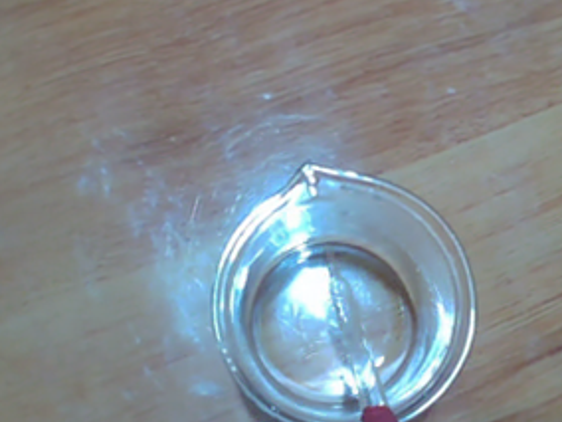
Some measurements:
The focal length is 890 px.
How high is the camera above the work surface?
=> 13.0 in.
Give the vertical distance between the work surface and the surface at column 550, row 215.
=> 0.0 in.
